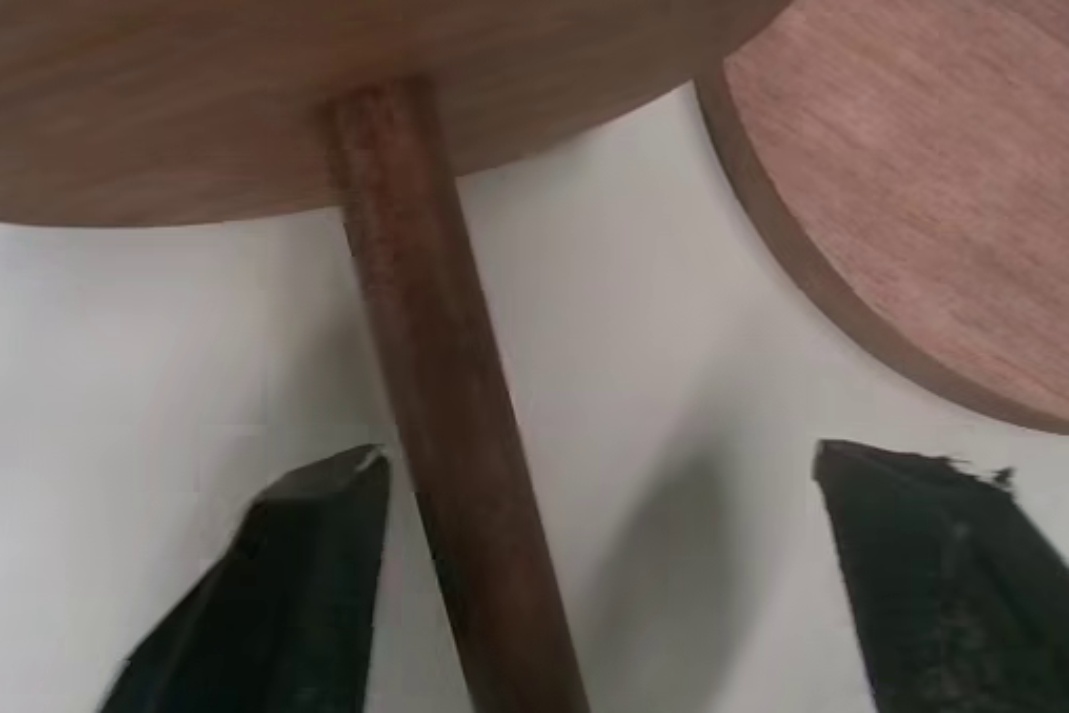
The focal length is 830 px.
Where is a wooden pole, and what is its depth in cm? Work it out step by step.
Pixel: (466, 520)
Edges: (420, 511), (530, 483)
Size in the image = √((530 − 420)² + (511 − 483)²) = 114 px
Actual size ≈ 1.2 cm
Distance from the camera = focal length × actual size ÷ size in the image = 830 × 1.2 ÷ 114 = 8.7 cm
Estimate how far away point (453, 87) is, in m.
0.091
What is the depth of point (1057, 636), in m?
0.062
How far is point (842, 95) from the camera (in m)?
0.127
